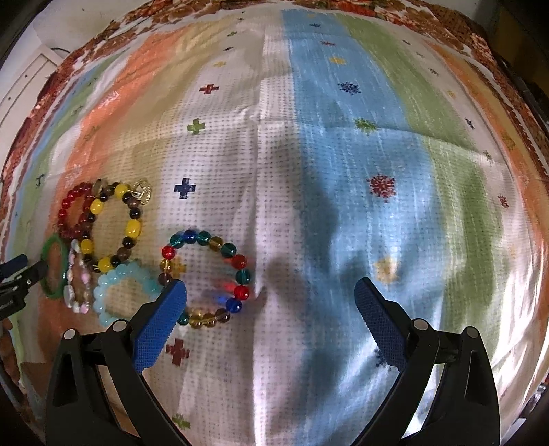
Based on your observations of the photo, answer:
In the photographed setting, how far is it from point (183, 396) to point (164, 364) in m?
0.03

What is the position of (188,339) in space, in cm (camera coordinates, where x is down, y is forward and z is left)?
(7.3, 11.4, 5.5)

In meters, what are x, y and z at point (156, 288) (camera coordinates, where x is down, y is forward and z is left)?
(0.043, 0.124, 0.080)

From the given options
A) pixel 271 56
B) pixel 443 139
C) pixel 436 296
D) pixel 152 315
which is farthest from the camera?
pixel 271 56

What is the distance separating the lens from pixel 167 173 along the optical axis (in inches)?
5.88

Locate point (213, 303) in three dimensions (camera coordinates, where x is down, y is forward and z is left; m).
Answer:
(0.048, 0.121, 0.037)

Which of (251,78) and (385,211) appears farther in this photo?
(251,78)

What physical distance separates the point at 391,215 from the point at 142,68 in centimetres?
41.5

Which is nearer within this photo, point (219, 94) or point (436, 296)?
point (436, 296)

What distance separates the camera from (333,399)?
0.312ft

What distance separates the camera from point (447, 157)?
0.15 metres

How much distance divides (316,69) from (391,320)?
23.2 centimetres

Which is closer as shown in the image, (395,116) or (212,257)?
(212,257)

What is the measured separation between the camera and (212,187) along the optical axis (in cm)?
14.4

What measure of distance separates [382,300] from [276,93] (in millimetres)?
180

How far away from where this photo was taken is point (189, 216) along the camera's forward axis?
0.14 metres

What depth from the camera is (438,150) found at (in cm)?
14.8

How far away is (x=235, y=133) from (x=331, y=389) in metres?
0.20

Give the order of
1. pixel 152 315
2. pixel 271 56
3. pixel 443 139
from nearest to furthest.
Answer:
pixel 152 315
pixel 443 139
pixel 271 56

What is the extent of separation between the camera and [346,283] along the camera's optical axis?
122 mm

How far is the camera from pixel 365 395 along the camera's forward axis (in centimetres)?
9.4

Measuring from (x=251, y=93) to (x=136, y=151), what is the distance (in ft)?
0.40

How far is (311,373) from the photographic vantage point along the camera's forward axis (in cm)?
10.3
